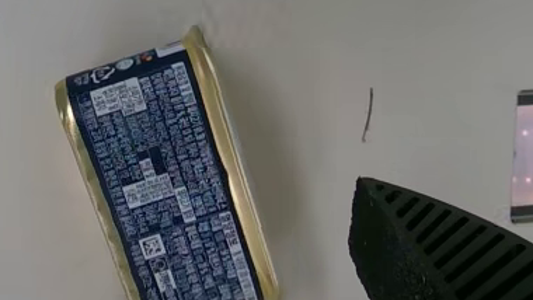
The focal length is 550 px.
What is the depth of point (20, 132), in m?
0.220
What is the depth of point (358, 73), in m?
0.236
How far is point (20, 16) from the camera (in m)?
0.212
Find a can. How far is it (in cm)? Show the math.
Location: (143, 117)
Endpoints: (94, 206), (242, 161)
Apparent size = √((242 − 94)² + (206 − 161)²) = 155 px
True size ≈ 5.0 cm
Distance = focal length × true size / apparent size = 550 × 5.0 / 155 = 17.7 cm
